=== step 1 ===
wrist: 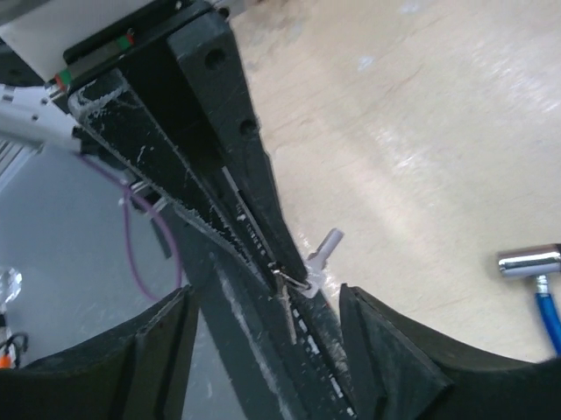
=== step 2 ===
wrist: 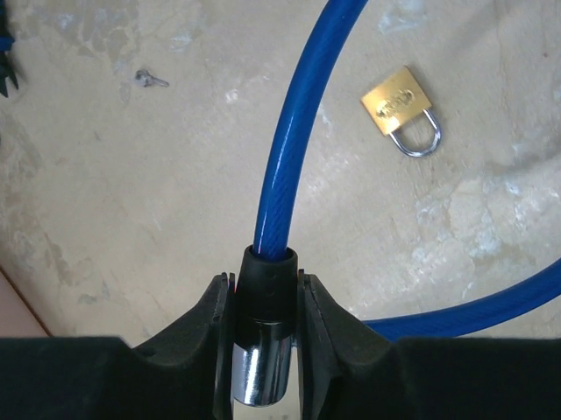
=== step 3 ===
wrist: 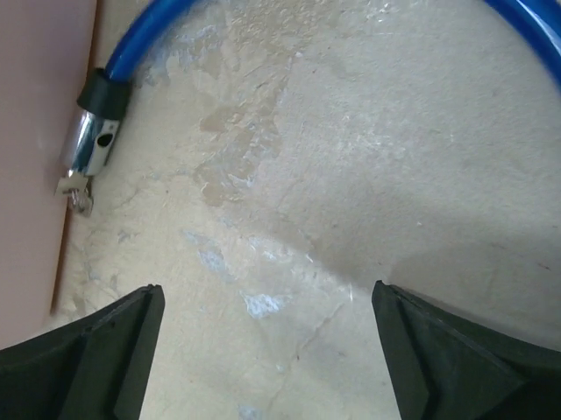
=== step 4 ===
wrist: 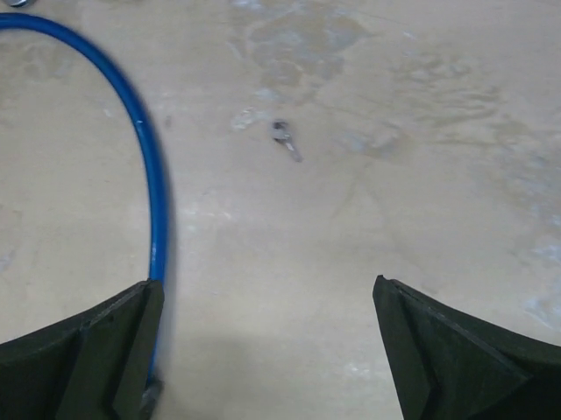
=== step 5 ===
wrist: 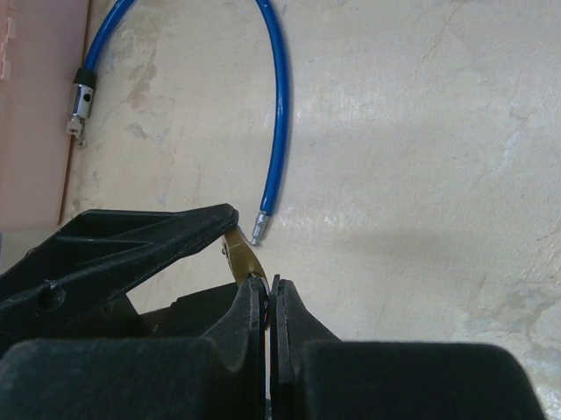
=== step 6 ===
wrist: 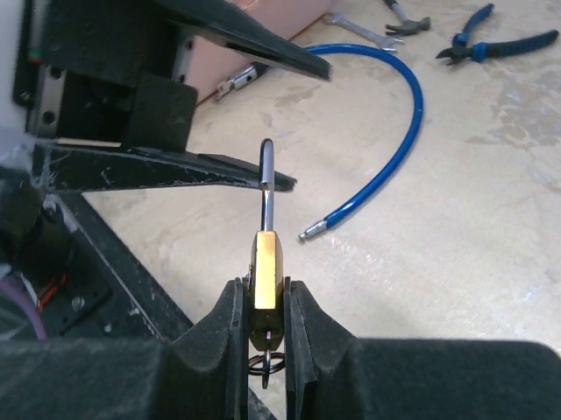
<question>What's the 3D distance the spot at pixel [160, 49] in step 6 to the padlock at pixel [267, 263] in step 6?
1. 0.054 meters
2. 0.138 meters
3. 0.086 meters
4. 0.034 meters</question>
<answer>2</answer>
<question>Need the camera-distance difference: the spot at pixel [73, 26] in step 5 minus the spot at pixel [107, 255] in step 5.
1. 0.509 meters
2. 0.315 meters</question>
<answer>2</answer>
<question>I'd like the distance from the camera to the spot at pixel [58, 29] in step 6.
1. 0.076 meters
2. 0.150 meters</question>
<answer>2</answer>
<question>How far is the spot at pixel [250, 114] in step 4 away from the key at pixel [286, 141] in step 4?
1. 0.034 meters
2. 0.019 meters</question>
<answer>1</answer>
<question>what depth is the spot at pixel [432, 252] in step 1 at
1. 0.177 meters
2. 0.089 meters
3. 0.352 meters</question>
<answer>3</answer>
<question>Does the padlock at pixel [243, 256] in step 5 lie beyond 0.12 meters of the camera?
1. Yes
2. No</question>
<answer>1</answer>
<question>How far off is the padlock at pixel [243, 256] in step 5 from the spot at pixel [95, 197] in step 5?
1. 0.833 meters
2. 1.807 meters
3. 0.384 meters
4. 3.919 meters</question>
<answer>3</answer>
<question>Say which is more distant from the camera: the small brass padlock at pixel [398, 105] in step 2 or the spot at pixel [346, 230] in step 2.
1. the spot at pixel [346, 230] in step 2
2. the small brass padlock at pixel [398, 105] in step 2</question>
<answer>1</answer>
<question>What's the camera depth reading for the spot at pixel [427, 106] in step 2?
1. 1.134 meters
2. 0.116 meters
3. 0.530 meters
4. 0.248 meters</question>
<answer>4</answer>
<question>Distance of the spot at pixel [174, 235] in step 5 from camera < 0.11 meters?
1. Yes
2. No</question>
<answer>2</answer>
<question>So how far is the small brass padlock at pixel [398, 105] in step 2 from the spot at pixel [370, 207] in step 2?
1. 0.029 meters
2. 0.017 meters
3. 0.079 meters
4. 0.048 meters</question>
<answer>3</answer>
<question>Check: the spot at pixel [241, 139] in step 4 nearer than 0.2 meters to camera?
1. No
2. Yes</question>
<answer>1</answer>
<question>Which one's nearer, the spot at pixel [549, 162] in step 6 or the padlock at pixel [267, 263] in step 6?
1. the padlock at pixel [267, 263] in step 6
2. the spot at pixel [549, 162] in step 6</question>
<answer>1</answer>
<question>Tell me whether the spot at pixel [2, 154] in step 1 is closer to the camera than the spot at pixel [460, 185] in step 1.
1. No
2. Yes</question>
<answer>1</answer>
